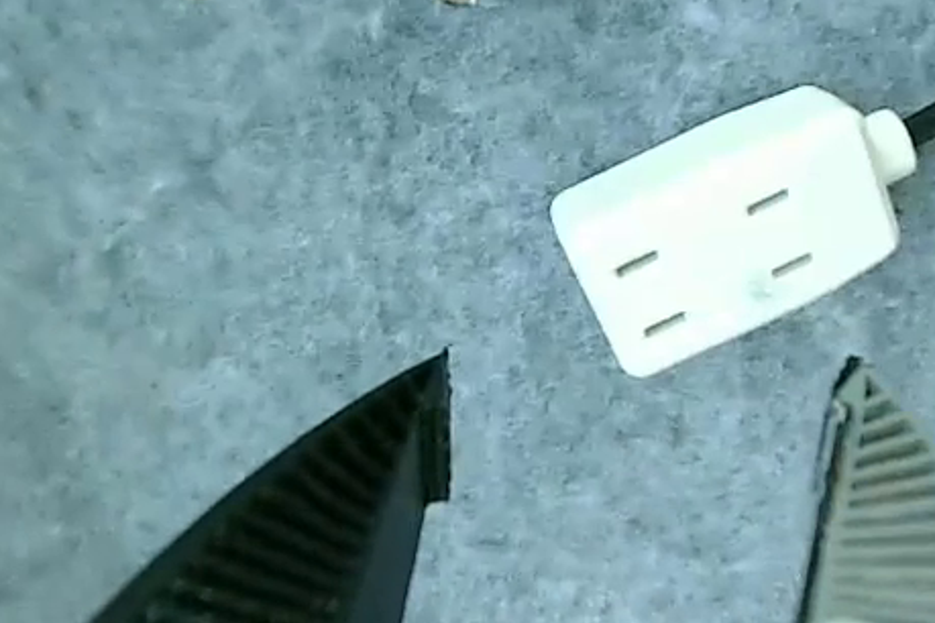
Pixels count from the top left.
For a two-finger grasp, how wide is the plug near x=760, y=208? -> ~3.2 cm
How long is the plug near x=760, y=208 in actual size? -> ~5.6 cm
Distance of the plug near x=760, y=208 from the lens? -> ~13.9 cm
